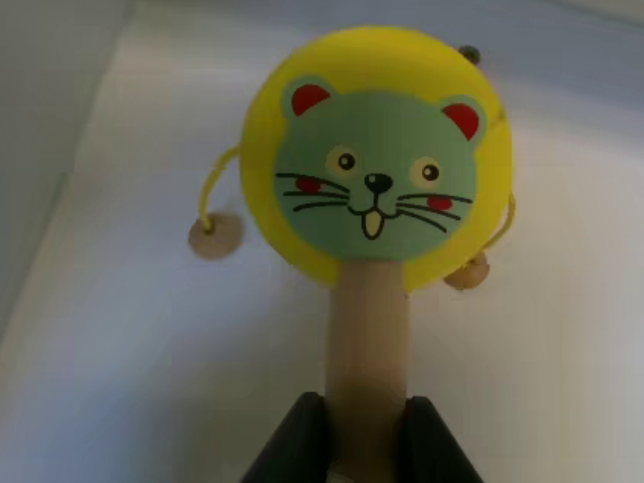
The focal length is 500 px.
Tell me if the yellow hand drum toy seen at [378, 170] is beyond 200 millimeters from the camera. no
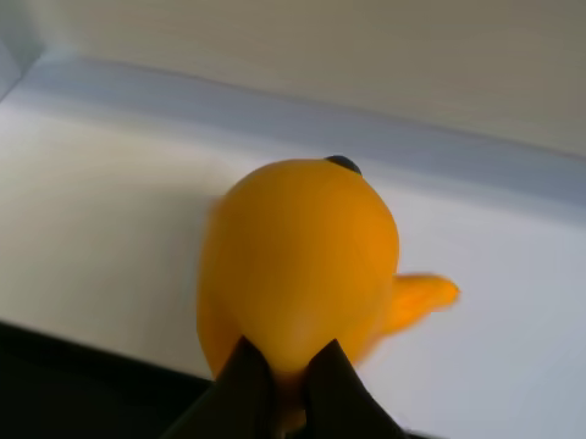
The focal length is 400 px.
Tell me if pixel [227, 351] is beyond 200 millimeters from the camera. no
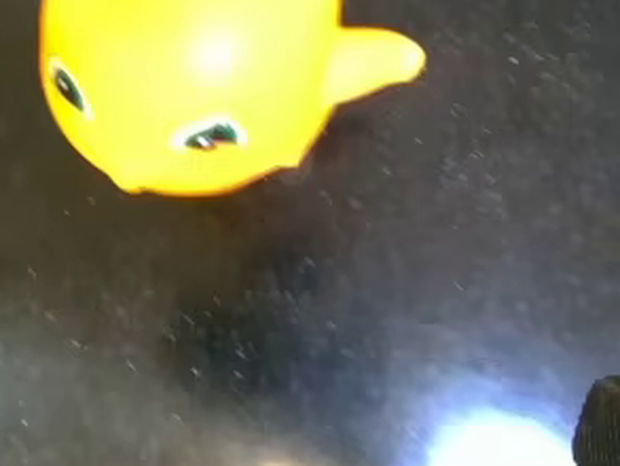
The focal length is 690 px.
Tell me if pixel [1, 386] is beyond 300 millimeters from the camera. no
